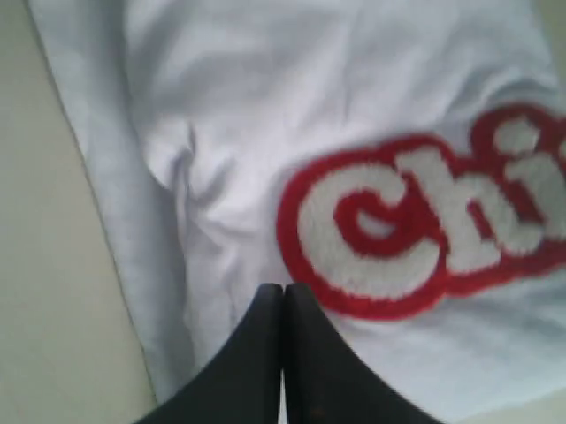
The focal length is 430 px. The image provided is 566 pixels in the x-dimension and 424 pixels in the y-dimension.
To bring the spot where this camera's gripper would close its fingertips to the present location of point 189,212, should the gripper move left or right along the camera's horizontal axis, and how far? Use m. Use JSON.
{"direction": "left", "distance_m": 0.042}

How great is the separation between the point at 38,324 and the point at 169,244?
6.7 centimetres

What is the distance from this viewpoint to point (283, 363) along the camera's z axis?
0.10 meters

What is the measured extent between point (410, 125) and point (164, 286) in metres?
0.15

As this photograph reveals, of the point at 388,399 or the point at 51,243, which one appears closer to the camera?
the point at 388,399

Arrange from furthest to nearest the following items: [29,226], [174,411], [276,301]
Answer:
[29,226] > [276,301] > [174,411]

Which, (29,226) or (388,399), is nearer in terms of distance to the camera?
(388,399)

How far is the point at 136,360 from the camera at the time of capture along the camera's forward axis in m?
0.21

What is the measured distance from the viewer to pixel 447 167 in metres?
0.23

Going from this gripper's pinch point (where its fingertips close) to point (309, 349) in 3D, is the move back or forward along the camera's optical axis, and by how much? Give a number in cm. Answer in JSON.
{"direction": "back", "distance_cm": 3.7}

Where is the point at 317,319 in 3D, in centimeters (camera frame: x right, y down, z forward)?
(0.8, 2.8, 9.5)

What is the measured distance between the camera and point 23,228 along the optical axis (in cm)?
19.9

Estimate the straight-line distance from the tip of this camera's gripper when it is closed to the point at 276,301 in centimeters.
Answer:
1.8

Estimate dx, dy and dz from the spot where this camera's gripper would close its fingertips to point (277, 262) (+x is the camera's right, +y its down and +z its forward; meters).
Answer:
(-0.002, 0.002, 0.091)

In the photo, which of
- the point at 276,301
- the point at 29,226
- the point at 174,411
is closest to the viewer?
the point at 174,411

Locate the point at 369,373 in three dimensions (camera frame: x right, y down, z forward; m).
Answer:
(0.015, 0.031, 0.076)

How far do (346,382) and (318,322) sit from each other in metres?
0.02

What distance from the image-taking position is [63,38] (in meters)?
0.20

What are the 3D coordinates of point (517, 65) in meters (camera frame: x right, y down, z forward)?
(0.123, -0.067, 0.230)

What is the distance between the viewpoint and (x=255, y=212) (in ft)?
0.68

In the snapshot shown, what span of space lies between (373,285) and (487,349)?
69 millimetres

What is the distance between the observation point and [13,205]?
198 mm

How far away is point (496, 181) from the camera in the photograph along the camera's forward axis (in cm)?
22.9

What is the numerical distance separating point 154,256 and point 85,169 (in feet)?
0.17

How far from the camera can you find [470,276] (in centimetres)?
22.6

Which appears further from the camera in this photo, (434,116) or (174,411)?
(434,116)
